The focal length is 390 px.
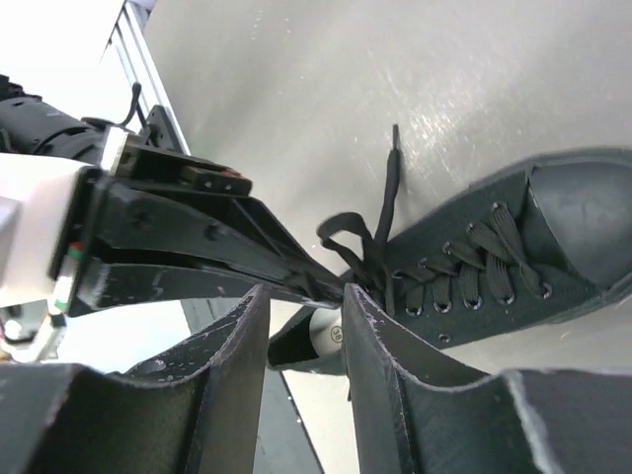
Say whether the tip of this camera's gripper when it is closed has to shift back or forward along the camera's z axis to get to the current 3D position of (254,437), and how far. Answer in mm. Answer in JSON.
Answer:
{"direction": "back", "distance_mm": 42}

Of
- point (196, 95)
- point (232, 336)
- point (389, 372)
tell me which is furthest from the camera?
point (196, 95)

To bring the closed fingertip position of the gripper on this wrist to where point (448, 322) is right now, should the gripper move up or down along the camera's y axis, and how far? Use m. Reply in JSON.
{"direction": "down", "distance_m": 0.026}

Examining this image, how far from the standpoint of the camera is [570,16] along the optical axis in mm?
216

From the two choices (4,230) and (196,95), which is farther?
(196,95)

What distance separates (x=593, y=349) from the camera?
0.211 metres

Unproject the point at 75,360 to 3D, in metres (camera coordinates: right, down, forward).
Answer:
(-0.449, 0.225, 0.714)

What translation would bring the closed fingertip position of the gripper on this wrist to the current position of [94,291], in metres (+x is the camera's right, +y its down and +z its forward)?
(-0.084, 0.000, 0.002)

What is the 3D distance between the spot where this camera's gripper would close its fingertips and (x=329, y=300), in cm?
5.6

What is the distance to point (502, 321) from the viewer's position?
0.671 feet

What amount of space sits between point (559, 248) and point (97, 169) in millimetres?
207

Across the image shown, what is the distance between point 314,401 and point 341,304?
0.178 m

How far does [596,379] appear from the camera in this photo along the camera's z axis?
0.034m

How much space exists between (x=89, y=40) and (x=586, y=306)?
0.743 m

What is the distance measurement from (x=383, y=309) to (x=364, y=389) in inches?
5.01

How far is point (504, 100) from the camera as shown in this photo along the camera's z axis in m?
0.239

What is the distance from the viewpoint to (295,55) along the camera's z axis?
35.6 cm

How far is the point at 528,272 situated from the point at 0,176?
0.719 ft

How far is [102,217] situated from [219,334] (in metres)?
0.085

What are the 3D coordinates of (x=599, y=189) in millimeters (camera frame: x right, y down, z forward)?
(131, -23, 176)

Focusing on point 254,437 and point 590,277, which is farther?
point 590,277

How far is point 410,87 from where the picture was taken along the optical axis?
281 mm

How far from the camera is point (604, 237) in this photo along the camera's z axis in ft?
0.566

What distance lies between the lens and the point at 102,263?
0.490 ft

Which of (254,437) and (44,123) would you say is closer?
(254,437)

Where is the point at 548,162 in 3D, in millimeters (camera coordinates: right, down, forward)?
(119, -40, 196)

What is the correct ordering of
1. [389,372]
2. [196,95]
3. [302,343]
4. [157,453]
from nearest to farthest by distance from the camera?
[157,453]
[389,372]
[302,343]
[196,95]
